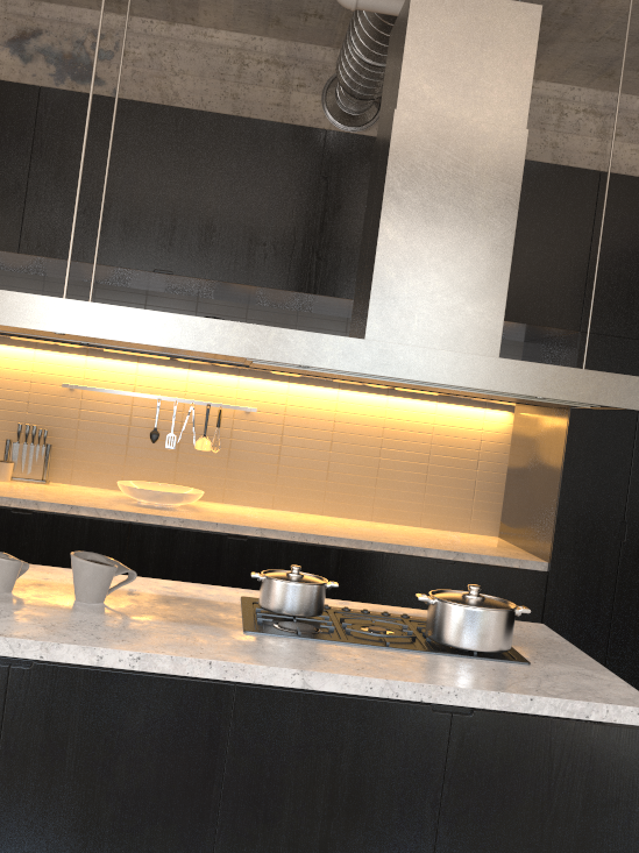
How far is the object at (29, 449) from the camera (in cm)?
605.4
